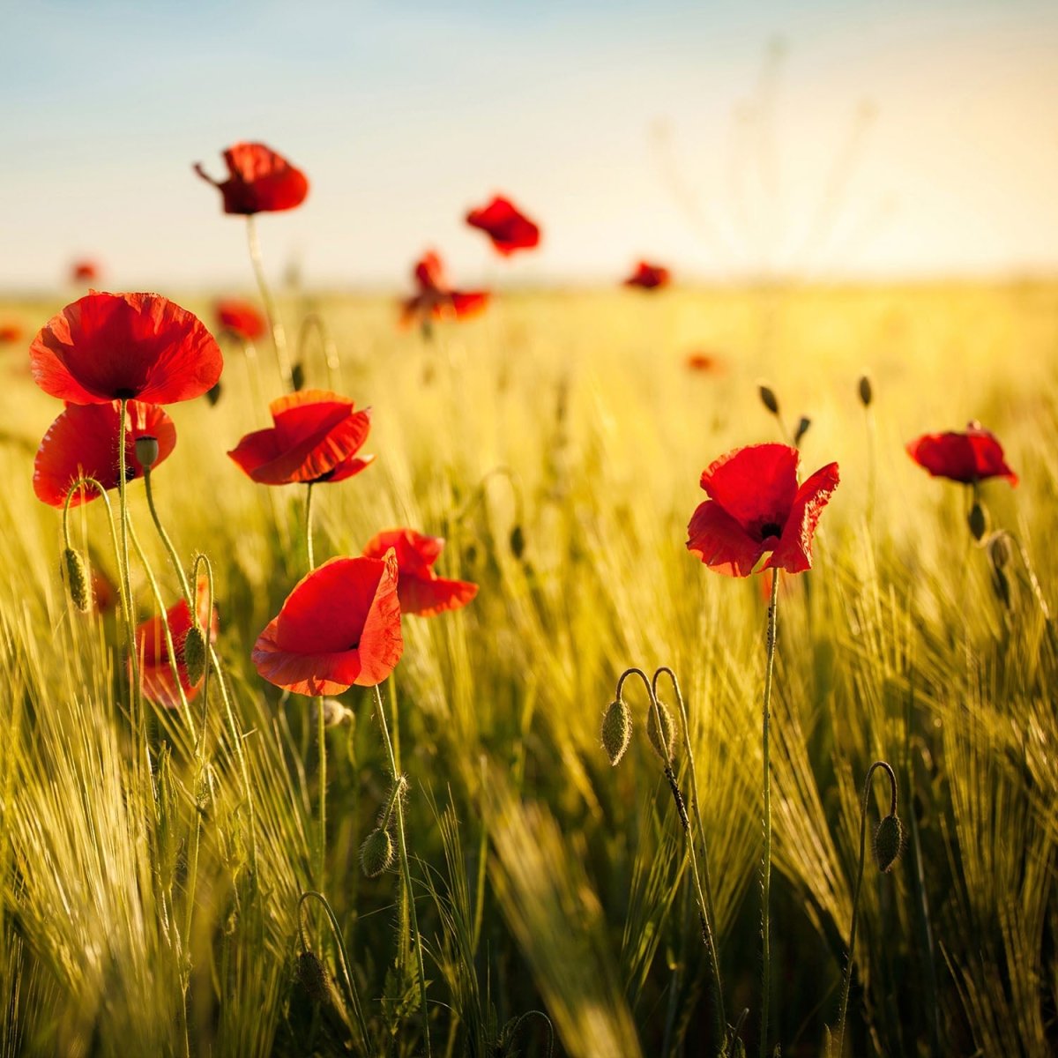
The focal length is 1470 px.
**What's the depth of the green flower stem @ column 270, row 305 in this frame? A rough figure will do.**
71 centimetres

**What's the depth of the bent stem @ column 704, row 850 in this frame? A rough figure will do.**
52 centimetres

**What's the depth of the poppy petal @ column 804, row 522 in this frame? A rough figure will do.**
50 centimetres

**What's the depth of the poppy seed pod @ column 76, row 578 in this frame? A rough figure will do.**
53 centimetres

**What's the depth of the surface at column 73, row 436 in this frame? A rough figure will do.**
56 centimetres

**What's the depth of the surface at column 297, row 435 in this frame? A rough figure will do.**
57 centimetres

